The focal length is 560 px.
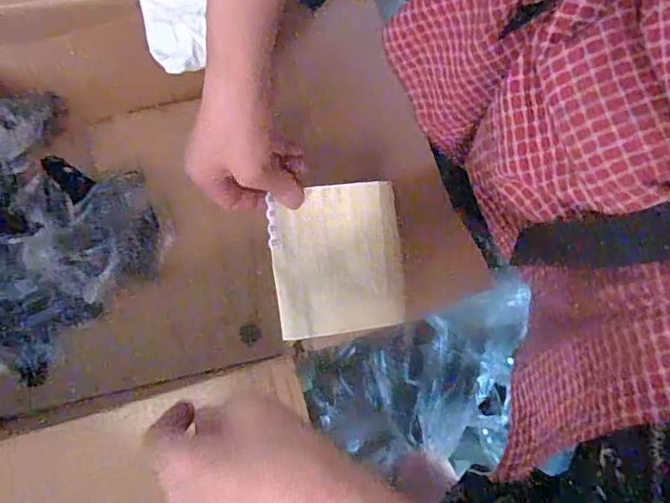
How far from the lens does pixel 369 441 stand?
652mm

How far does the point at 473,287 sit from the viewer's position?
529mm

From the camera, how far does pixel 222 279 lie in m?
0.726

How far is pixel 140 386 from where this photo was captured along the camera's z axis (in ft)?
2.265

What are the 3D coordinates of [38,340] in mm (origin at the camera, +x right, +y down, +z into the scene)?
(-356, 107, 672)

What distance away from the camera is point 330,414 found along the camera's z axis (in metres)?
0.670

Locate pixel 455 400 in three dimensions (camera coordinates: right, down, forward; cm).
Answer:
(13.6, 16.8, 63.6)

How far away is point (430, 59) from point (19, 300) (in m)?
0.545

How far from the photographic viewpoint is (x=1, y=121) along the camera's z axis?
0.660 meters

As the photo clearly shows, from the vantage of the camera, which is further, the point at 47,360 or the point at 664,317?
the point at 47,360

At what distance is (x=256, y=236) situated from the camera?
73.2 centimetres

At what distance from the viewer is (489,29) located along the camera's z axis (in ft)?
1.299

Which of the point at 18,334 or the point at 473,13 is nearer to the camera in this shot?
the point at 473,13

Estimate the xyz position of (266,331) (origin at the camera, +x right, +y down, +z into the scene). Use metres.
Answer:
(-0.088, 0.103, 0.719)

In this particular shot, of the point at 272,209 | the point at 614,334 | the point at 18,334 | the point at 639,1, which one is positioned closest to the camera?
the point at 639,1

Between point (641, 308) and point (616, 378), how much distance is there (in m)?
0.044

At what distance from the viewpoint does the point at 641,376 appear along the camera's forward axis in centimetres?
31.5

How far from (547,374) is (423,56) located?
0.272 m

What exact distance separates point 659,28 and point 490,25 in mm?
129

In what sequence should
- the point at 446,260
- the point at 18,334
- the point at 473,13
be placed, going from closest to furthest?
the point at 473,13 → the point at 446,260 → the point at 18,334

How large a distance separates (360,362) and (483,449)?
0.172 m

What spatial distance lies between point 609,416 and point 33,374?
62.4 centimetres

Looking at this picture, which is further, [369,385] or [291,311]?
[369,385]
